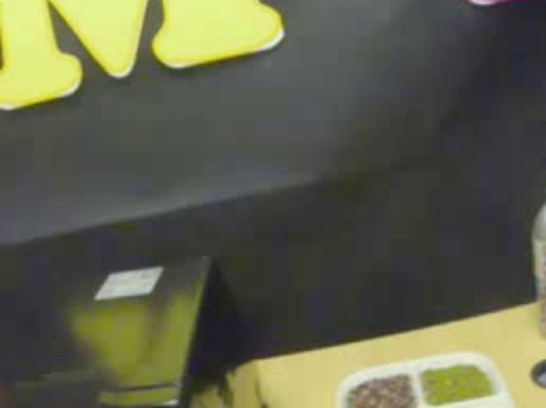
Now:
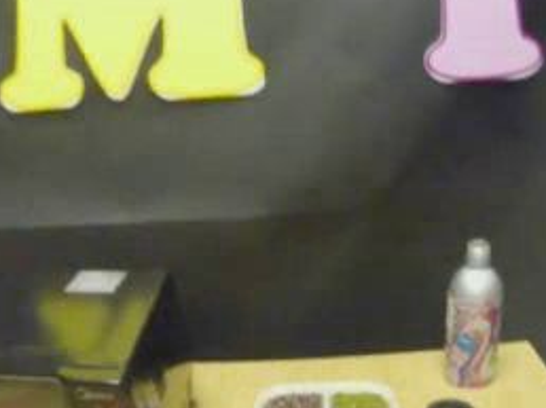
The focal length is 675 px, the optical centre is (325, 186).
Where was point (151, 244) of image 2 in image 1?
[186, 232]
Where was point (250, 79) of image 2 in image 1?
[267, 32]
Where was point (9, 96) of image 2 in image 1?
[1, 93]
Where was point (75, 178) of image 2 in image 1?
[88, 173]
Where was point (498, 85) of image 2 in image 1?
[542, 1]
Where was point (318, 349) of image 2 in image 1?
[396, 323]
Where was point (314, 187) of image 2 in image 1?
[360, 142]
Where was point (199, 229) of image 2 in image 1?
[238, 207]
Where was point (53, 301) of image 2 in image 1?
[86, 313]
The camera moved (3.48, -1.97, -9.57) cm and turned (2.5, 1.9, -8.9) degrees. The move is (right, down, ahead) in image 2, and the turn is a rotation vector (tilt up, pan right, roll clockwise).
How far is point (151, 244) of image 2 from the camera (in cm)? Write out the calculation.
Match in image 1: (186, 232)
Lens distortion: too large to triangulate
Estimated depth ~ 86.6 cm
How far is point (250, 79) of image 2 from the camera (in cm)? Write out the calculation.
Match in image 1: (267, 32)
Lens distortion: too large to triangulate
Estimated depth ~ 84.1 cm
